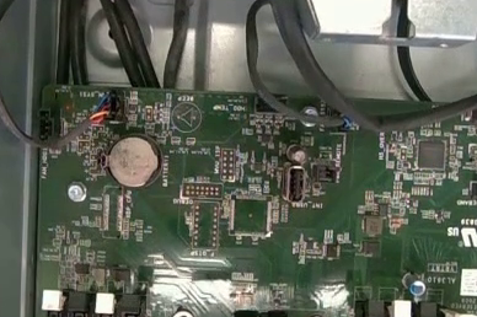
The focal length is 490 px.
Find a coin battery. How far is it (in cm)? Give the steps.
Pixel: (134, 159)
Endpoints: (107, 162), (160, 162)
Size in the image = 160 - 107 = 53 px
Physical size: about 2.2 cm
Distance from the camera = focal length * physical size / size in the image = 490 * 2.2 / 53 = 20.3 cm
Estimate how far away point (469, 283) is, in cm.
20.3
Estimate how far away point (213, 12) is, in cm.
21.4
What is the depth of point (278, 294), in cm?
20.3
